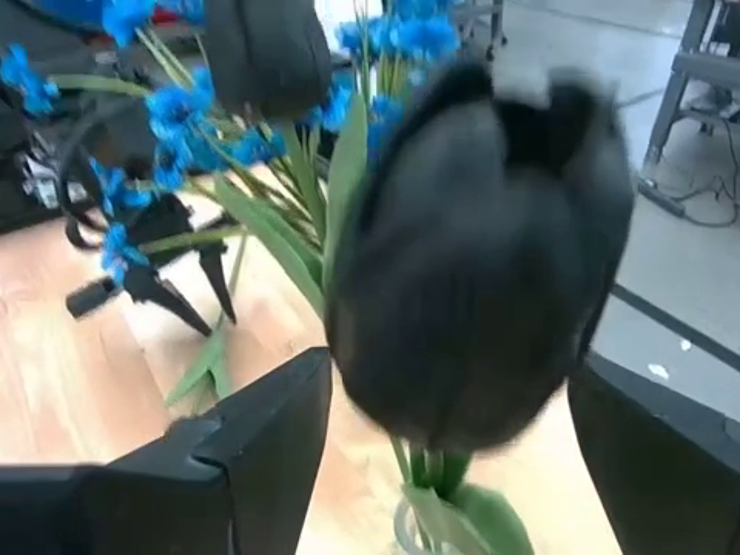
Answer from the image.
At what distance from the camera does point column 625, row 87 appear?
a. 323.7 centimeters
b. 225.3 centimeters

a

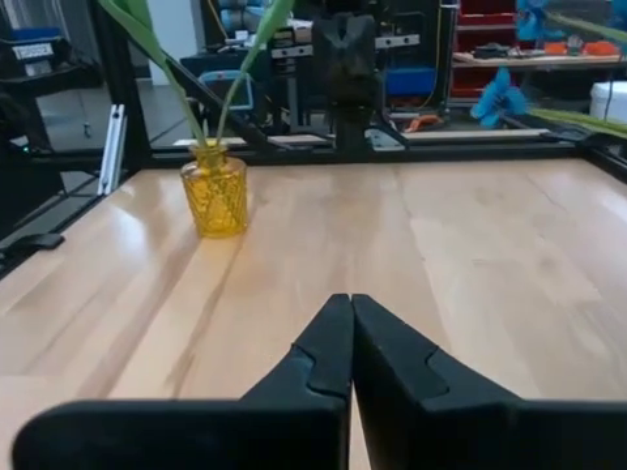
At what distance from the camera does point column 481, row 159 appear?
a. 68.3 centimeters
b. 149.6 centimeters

a

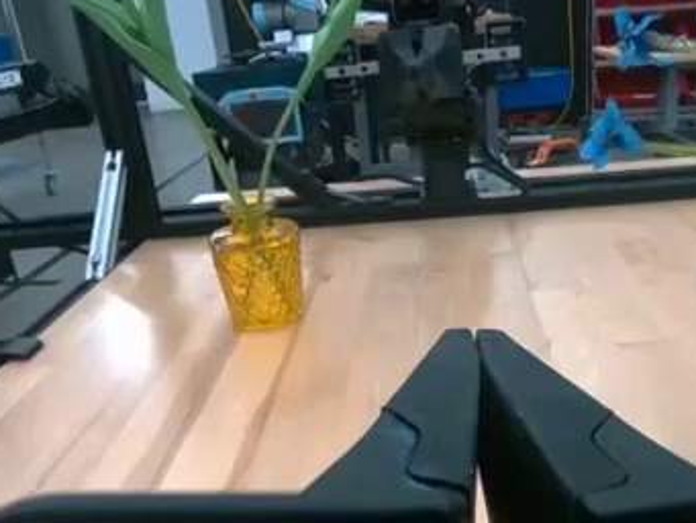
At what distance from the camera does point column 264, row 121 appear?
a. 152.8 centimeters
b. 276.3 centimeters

b

